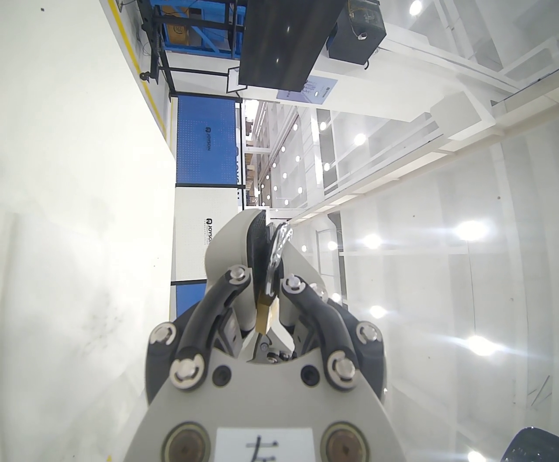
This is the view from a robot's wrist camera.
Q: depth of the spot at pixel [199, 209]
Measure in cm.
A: 326.9 cm
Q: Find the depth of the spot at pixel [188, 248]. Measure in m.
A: 3.191 m
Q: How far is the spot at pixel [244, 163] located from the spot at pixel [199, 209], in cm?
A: 104.6 cm
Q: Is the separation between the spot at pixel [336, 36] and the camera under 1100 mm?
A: no
